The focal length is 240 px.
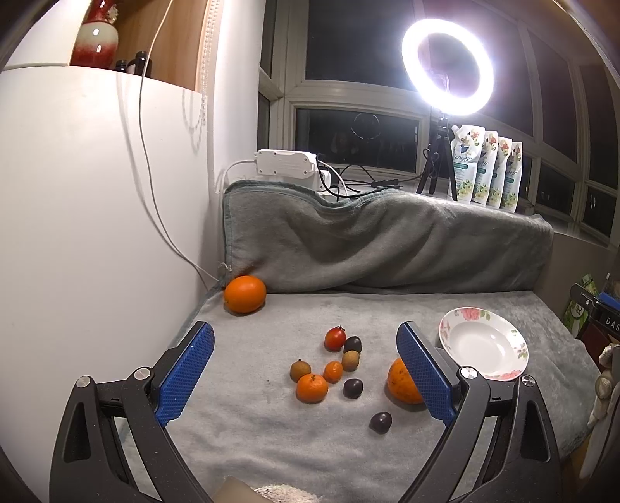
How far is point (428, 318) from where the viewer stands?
1.274ft

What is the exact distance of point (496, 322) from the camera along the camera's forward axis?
324 millimetres

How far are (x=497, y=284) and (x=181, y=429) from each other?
681mm

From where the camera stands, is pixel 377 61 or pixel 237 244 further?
pixel 377 61

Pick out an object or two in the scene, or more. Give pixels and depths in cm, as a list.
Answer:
- grey blanket (240, 433): 20.0 cm
- small fruits (333, 371): 27.9 cm

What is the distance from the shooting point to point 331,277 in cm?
44.8

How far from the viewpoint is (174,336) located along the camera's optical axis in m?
0.326

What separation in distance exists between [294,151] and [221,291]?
303 millimetres

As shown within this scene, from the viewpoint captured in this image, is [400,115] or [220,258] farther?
[400,115]

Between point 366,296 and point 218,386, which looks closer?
point 218,386

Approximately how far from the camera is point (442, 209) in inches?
15.76

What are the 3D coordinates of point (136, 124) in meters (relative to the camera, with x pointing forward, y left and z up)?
(0.204, 0.207, 0.164)

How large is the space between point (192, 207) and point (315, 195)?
220mm

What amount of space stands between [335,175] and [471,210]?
29.5 centimetres

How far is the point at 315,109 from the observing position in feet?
3.371

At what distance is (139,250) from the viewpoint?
0.252 m

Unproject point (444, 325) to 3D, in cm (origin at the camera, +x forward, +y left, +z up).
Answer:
(33.2, -22.8, -11.2)

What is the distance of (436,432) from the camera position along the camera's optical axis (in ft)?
0.619
